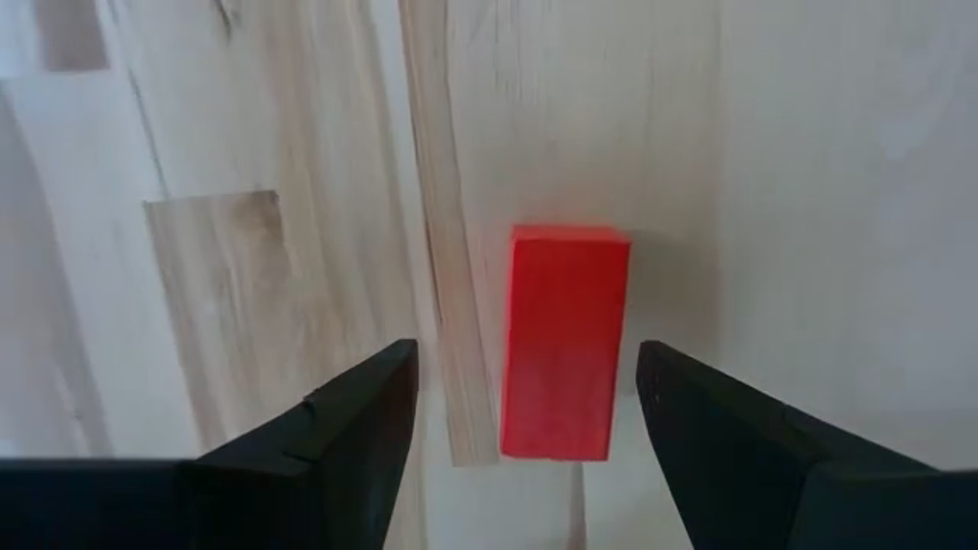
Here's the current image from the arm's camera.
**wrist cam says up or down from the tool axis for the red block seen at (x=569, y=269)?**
up

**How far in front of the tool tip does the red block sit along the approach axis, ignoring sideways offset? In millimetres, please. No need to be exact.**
19 mm

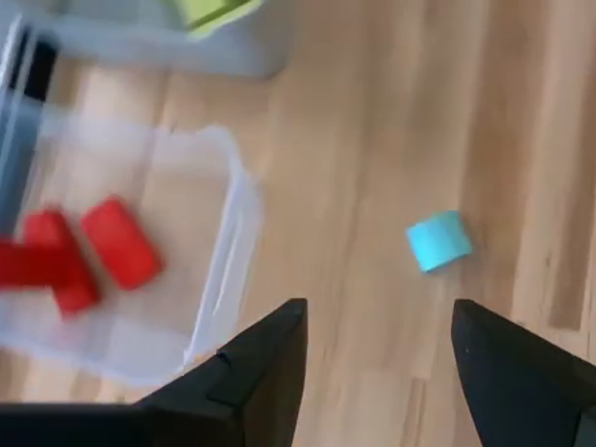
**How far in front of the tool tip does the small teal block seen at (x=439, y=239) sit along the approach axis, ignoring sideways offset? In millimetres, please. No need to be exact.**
166 mm

